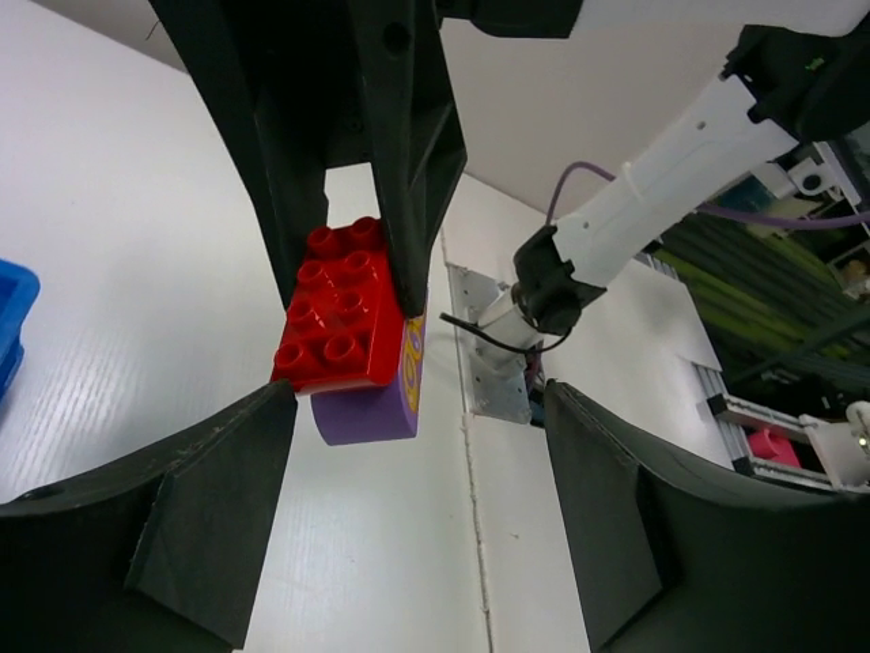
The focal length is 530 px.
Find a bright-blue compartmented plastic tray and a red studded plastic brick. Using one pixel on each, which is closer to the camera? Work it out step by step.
Bright-blue compartmented plastic tray: at (19, 285), depth: about 29.5 cm
Red studded plastic brick: at (345, 323), depth: about 15.7 cm
Compare the depths: 15.7 < 29.5
Closer: red studded plastic brick
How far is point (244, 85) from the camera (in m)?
0.163
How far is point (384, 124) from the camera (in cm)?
16.1
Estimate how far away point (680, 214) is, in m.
0.437
